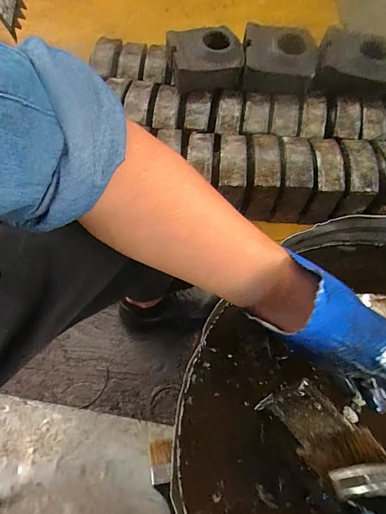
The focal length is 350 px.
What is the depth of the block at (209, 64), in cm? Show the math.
Edge pixels: (167, 60), (244, 60)
Physical size: about 19.6 cm
Size in pixels = 244 - 167 = 77 px
Distance from the camera = focal length * physical size / size in pixels = 350 * 19.6 / 77 = 89.1 cm
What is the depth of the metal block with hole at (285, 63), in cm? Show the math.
Edge pixels: (244, 58), (317, 58)
Physical size: about 19.0 cm
Size in pixels = 317 - 244 = 73 px
Distance from the camera = focal length * physical size / size in pixels = 350 * 19.0 / 73 = 91.1 cm
